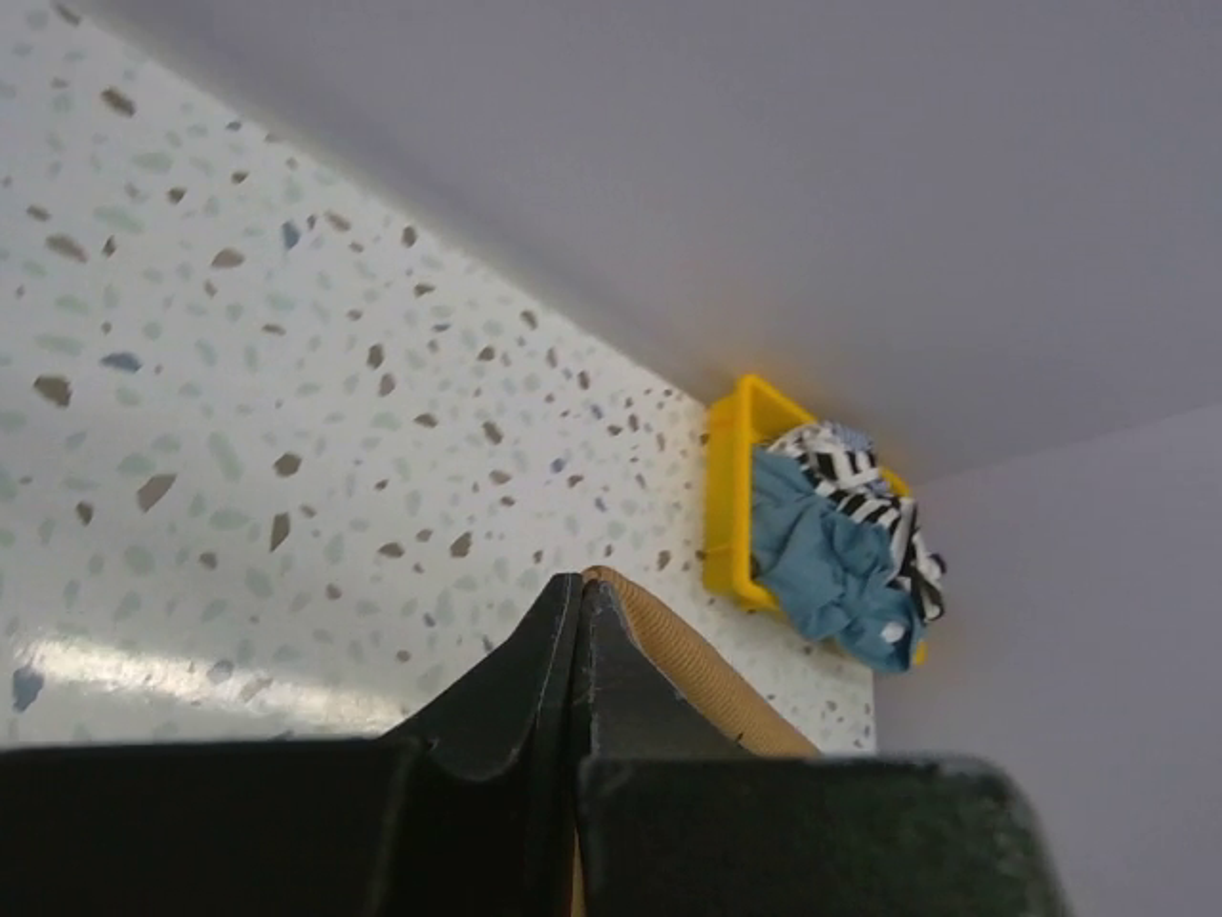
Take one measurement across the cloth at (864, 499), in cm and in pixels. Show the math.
Real size ~ 25.1 cm
Endpoints: (801, 428), (940, 585)
Size in the image = sqrt((940 - 801)**2 + (585 - 428)**2) = 210 px
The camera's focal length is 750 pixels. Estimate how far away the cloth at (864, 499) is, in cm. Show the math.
Depth = focal length * real size / size in the image = 750 * 25.1 / 210 = 89.6 cm
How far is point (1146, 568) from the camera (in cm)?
82.1
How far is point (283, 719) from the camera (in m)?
0.45
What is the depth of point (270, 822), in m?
0.03
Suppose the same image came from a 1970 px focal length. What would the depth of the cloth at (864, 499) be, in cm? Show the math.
Depth = focal length * real size / size in the image = 1970 * 25.1 / 210 = 235.5 cm
